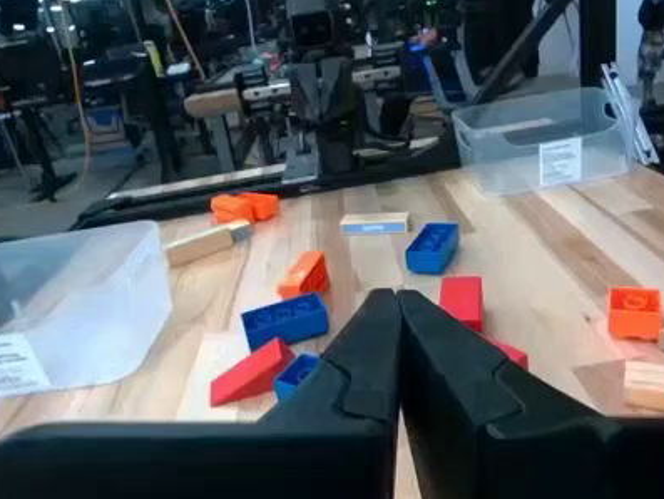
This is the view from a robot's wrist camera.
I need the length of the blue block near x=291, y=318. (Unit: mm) Probably 56 millimetres.
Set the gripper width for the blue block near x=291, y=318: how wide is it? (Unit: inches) Maybe 1.2 inches.
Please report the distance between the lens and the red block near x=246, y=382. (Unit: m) 0.332 metres, roughly.
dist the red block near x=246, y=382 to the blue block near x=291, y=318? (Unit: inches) That's roughly 2.1 inches.
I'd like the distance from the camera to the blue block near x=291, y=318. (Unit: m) 0.367 metres, roughly.
